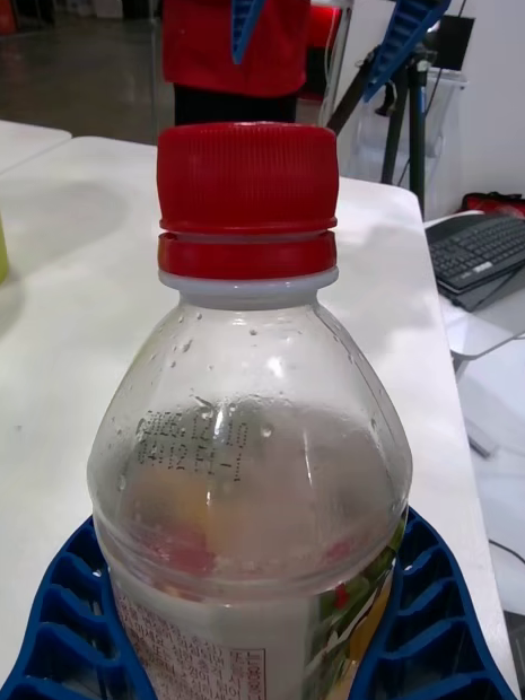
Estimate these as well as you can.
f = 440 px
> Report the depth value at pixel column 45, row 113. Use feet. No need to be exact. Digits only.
11
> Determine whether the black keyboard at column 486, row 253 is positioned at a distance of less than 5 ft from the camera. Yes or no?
yes
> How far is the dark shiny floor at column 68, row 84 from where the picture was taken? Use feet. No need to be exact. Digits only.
13
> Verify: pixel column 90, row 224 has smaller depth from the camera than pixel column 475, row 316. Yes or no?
yes
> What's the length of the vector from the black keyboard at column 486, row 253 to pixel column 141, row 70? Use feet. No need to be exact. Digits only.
15
